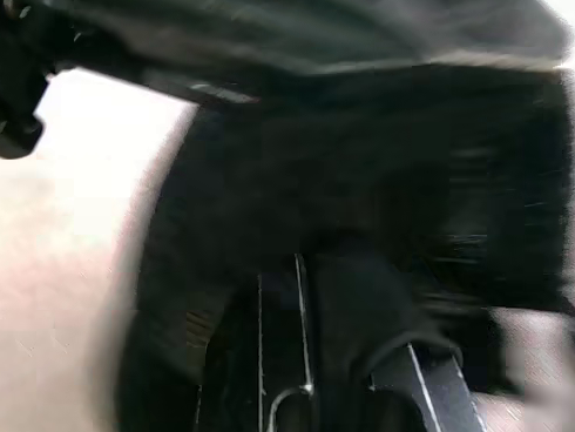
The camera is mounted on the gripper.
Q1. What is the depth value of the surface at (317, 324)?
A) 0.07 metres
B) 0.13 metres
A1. A

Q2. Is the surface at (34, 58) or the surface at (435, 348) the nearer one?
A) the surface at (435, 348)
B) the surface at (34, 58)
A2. A

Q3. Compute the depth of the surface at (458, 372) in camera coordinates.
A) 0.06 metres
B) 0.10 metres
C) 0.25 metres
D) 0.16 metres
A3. A

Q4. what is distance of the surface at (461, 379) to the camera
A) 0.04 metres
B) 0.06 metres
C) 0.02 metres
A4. B

